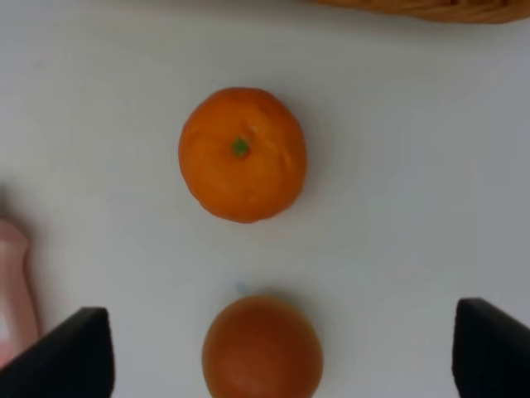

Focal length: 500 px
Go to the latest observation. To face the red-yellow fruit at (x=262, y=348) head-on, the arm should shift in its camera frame down.
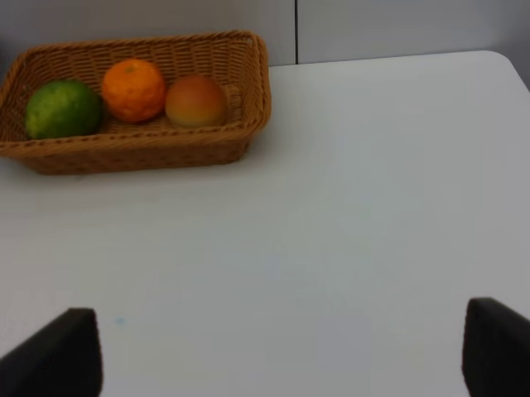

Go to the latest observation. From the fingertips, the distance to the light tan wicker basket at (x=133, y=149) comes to 407 millimeters.
